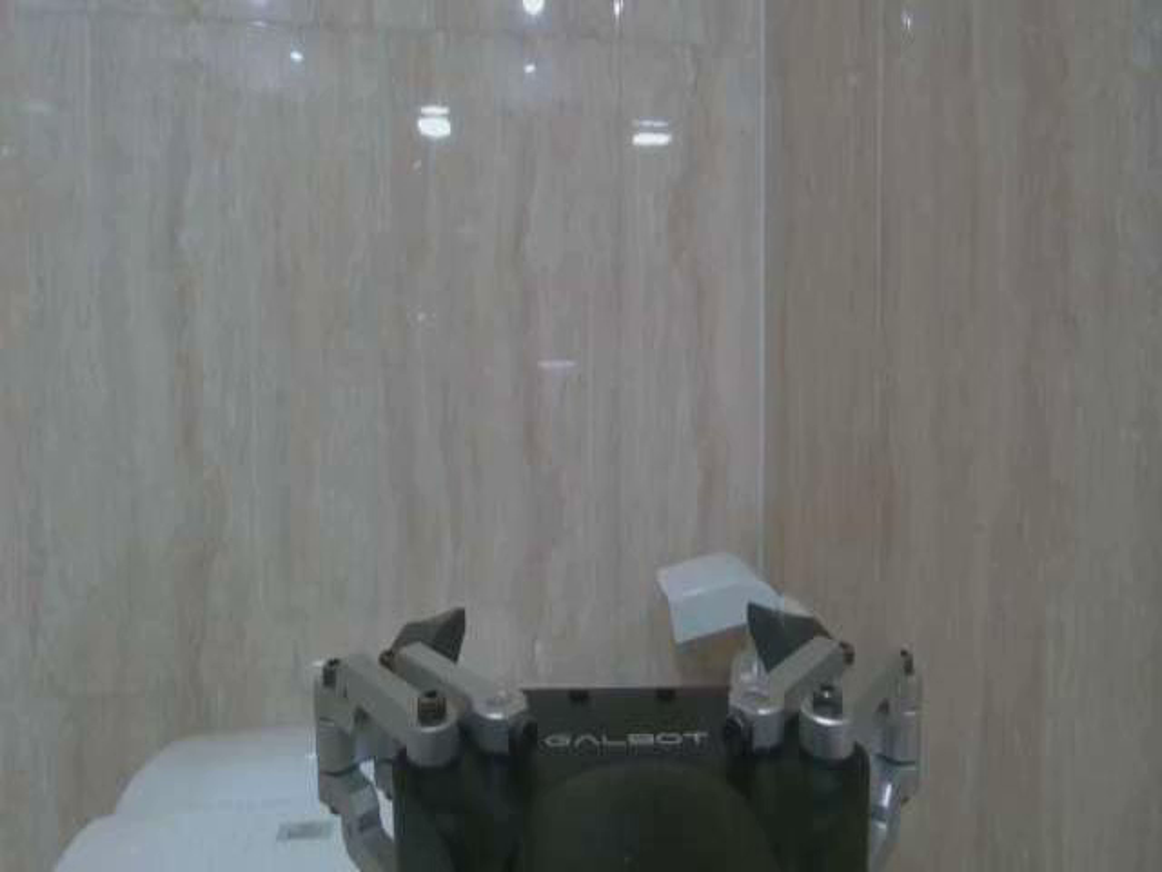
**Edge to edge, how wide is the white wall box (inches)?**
Around 3.9 inches

